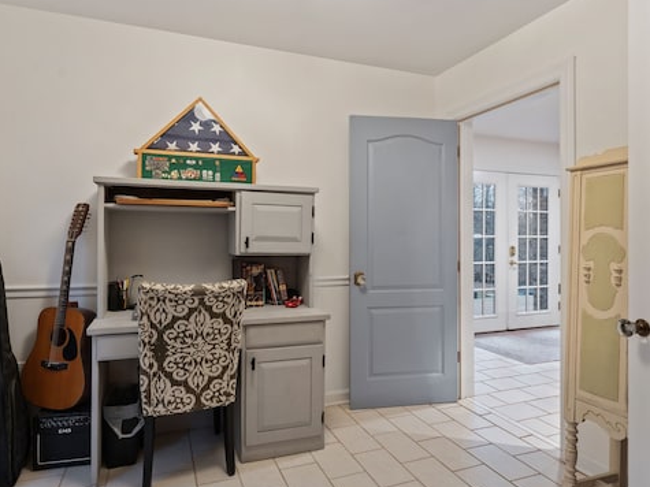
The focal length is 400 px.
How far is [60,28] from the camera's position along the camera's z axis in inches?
89.9

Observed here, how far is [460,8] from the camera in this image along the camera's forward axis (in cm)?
233

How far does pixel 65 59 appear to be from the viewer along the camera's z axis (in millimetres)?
2299

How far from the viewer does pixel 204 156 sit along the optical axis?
2.34m

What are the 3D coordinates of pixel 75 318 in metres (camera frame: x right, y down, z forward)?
(-1.35, 0.40, 2.11)

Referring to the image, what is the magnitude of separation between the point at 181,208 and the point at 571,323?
2069mm

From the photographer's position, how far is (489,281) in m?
5.34

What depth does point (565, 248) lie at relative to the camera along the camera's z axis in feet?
7.14

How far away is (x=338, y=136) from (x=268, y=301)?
1319 mm

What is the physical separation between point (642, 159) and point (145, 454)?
228cm

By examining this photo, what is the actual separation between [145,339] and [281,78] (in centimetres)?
197

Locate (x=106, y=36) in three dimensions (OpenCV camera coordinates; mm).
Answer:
(-1348, -1274, 2382)

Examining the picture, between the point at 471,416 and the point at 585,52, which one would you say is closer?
the point at 585,52

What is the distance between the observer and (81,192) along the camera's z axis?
2343 mm

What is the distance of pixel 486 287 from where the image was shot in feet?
17.5

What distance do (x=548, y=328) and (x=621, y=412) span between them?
4.32 meters

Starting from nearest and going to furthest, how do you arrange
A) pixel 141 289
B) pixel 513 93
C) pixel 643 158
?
pixel 643 158 → pixel 141 289 → pixel 513 93

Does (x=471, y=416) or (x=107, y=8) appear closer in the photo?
(x=107, y=8)

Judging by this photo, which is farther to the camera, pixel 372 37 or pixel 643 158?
pixel 372 37

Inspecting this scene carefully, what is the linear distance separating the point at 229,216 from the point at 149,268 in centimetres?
60

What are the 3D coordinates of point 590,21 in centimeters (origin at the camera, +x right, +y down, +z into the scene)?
(136, -115, 216)

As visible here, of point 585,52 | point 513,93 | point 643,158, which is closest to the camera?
point 643,158

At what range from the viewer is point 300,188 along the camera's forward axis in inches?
95.2
